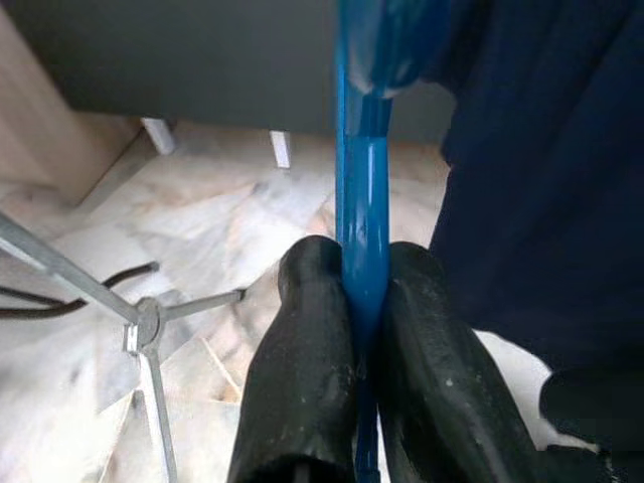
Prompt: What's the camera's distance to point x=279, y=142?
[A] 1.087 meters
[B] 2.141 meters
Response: [A]

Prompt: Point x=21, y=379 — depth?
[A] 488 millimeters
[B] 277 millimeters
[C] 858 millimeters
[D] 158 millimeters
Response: [C]

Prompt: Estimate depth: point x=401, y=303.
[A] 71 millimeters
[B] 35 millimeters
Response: [A]

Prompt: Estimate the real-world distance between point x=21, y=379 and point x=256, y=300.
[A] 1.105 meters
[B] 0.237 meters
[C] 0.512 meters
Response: [C]

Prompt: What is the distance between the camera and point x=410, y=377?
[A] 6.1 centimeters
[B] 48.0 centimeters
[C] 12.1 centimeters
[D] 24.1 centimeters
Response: [A]

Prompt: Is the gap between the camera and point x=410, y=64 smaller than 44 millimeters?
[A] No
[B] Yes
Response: [A]

